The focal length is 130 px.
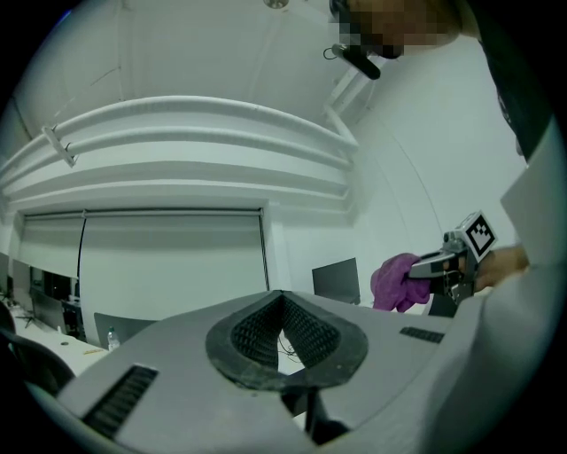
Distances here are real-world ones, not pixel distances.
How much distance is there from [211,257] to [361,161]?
6.210 feet

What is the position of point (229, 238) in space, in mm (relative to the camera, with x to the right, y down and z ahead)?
(-439, 113, 1055)

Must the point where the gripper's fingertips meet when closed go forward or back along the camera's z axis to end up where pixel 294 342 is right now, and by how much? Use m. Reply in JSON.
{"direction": "back", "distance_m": 0.036}

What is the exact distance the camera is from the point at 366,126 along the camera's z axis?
1.30m

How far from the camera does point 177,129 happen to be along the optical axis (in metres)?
0.55

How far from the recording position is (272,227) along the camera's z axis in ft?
3.33

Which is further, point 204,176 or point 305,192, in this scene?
point 305,192

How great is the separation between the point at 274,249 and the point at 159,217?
0.98 metres

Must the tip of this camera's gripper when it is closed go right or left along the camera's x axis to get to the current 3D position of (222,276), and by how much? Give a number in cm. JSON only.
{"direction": "left", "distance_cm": 46.9}

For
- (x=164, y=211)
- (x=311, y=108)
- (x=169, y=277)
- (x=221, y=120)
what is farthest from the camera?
(x=311, y=108)

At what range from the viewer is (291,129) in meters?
0.72

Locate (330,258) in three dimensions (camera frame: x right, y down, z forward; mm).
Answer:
(435, 308, 1179)

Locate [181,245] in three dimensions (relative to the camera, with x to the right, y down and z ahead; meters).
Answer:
(-0.783, 0.153, 0.876)

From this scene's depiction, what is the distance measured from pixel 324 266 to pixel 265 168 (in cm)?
86.9

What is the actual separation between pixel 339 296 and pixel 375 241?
807 mm

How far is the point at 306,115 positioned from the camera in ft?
5.27

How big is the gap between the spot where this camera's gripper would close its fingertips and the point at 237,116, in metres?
0.84

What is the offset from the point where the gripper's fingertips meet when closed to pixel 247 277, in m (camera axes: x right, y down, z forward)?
(-0.292, 0.369, 0.899)

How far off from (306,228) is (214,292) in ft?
3.01

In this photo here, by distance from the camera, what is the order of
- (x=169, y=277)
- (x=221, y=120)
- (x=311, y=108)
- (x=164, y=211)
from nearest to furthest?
(x=169, y=277) → (x=164, y=211) → (x=221, y=120) → (x=311, y=108)

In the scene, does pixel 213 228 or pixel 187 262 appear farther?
pixel 213 228

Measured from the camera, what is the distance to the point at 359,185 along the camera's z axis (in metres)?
1.45

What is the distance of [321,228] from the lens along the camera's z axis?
4.118 feet

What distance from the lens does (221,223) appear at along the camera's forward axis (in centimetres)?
106.6

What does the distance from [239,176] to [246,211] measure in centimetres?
31.4

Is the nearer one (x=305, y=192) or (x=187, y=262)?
(x=187, y=262)

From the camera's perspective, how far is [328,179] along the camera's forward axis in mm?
1365
